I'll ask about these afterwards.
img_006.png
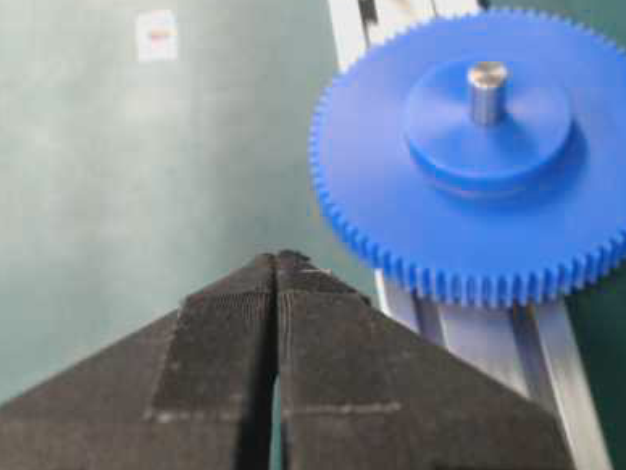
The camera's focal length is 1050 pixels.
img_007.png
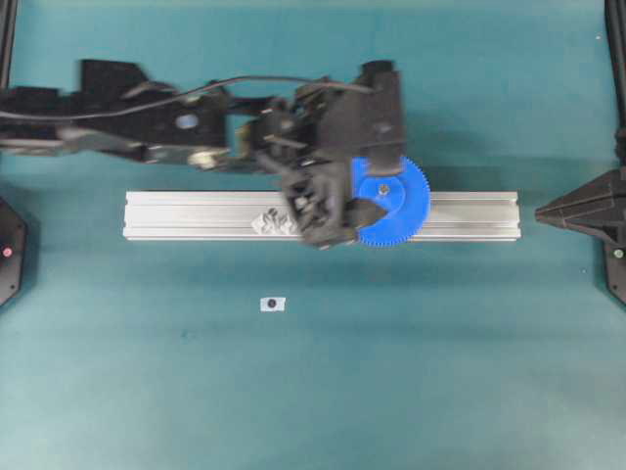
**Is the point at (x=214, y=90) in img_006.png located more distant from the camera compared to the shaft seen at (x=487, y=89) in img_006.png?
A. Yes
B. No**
A

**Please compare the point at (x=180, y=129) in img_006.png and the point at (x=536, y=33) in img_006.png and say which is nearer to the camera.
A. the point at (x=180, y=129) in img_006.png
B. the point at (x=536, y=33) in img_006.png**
B

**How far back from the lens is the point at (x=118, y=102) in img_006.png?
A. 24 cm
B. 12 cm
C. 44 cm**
C

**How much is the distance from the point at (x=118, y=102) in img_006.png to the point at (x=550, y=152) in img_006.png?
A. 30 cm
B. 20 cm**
B

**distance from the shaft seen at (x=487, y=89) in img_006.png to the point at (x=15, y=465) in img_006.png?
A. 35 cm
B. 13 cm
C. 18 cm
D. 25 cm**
D

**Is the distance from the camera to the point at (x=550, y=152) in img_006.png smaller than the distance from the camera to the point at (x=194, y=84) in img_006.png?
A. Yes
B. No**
A

